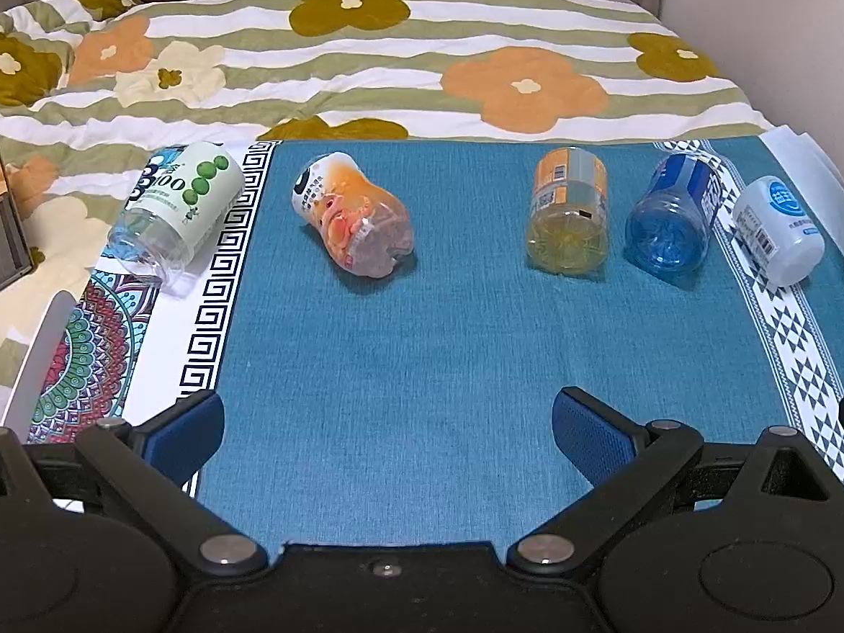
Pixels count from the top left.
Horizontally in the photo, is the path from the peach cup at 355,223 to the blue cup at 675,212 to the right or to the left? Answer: right
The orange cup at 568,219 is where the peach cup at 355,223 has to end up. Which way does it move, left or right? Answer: right
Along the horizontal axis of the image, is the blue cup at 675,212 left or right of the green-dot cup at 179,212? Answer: right
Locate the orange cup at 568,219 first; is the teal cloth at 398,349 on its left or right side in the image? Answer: left
